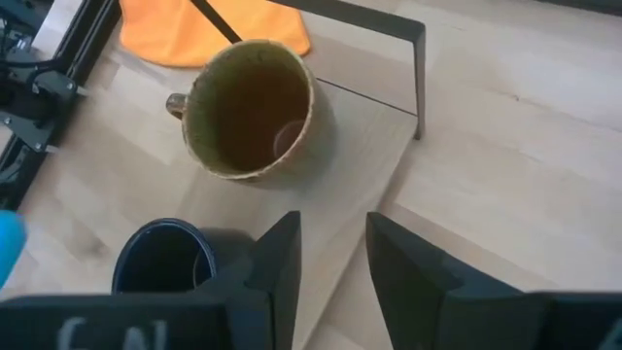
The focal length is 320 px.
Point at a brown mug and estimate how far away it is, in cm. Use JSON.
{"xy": [254, 112], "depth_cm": 27.9}
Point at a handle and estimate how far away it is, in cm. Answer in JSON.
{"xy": [176, 101], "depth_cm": 25.3}
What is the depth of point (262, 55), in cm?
22.6
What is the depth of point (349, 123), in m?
0.306
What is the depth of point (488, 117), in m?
0.306
